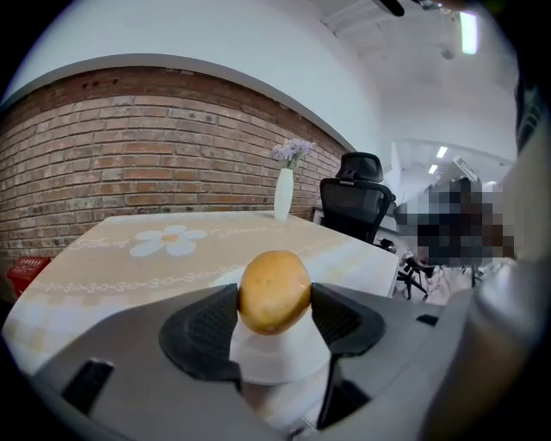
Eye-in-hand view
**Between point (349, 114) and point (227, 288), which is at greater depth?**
point (349, 114)

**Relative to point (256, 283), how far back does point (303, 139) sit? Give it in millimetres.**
810

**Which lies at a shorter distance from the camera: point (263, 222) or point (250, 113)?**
point (263, 222)

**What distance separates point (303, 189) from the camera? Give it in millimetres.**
1049

